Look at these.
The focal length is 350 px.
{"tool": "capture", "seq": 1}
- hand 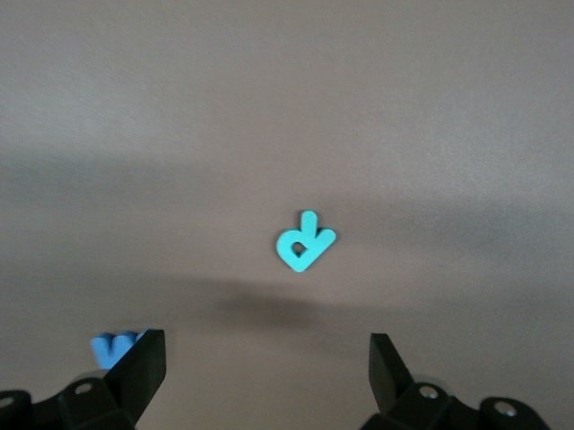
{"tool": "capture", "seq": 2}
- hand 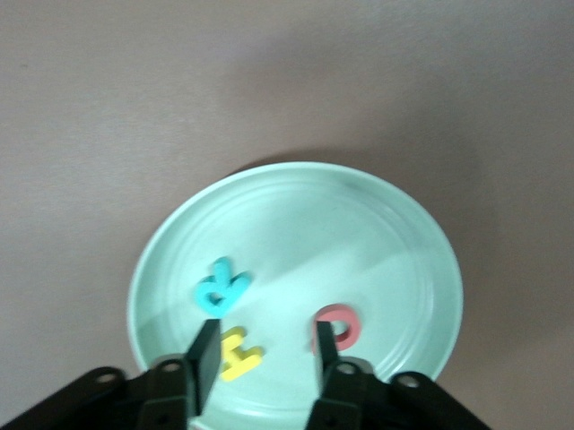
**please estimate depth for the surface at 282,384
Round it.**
I'd estimate 10 in.

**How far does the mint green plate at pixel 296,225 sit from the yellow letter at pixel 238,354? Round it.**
Roughly 4 in.

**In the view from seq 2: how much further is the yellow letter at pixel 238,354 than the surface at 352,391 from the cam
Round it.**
I'd say 5 in.

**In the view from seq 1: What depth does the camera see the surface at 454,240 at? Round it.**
That's 9 in.

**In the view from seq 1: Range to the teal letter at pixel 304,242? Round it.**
Maybe 8 in.

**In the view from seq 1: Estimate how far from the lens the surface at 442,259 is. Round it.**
About 9 in.

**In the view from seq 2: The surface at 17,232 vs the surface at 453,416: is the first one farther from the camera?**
Yes.

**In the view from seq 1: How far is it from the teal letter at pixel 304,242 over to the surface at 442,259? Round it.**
Roughly 4 in.

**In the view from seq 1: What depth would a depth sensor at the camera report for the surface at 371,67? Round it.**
8 in from the camera.

